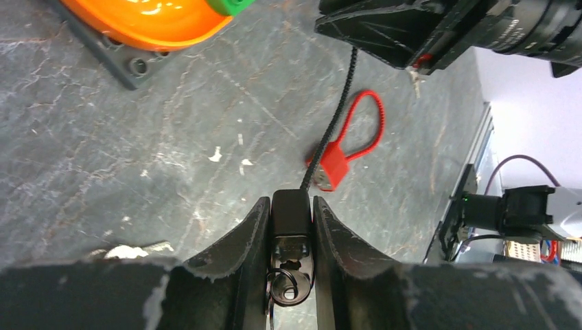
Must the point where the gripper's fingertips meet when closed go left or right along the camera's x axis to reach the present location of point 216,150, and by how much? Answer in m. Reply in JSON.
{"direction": "left", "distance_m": 0.051}

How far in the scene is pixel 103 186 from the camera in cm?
15.2

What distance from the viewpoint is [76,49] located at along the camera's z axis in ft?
0.46

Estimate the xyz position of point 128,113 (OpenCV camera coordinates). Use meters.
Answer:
(-0.090, -0.028, 0.159)

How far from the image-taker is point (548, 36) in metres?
0.19

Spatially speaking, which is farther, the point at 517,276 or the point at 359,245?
the point at 359,245

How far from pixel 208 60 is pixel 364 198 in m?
0.22

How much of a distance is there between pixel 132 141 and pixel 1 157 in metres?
0.05

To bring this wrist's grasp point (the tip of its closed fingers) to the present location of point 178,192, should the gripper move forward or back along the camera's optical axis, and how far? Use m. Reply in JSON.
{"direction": "forward", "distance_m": 0.031}

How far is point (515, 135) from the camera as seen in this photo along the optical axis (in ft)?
2.38

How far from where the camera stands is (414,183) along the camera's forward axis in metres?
0.42

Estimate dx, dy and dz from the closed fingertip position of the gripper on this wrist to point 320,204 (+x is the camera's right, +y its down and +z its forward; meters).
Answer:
(0.013, -0.002, -0.021)

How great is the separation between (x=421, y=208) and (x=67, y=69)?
1.436 feet

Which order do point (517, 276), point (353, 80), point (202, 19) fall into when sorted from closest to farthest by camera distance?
point (517, 276)
point (202, 19)
point (353, 80)

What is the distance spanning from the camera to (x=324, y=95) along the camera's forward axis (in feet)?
0.89

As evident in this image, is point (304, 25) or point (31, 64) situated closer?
point (31, 64)

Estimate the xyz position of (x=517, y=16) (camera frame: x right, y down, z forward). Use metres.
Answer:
(0.137, -0.092, 0.181)

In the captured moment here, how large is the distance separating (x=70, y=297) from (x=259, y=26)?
0.722 feet

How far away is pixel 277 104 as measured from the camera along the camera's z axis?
0.23 meters

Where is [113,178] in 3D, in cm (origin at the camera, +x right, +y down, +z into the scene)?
(-9.6, 0.7, 15.5)

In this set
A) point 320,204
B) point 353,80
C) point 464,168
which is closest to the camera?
point 320,204

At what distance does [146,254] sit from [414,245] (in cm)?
37.5

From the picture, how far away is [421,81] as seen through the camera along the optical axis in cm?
42.0

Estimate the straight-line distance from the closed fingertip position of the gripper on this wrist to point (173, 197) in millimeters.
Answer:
77

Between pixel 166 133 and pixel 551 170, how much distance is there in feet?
2.97

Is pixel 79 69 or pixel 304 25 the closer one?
pixel 79 69

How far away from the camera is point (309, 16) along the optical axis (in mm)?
254
